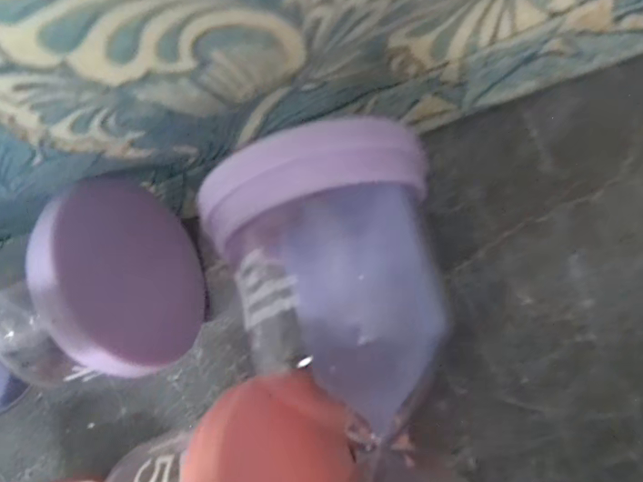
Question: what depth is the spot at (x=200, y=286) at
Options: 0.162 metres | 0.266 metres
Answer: 0.162 metres

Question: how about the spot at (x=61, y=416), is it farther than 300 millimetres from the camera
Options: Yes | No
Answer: No

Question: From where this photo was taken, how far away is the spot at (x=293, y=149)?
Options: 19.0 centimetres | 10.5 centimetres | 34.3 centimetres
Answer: 10.5 centimetres

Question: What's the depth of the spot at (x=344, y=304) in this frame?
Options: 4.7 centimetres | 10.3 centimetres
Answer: 10.3 centimetres

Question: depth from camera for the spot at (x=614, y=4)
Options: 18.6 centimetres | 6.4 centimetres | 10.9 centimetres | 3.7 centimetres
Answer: 10.9 centimetres

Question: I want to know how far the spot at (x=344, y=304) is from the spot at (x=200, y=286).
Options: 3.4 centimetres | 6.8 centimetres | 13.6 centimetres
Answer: 6.8 centimetres

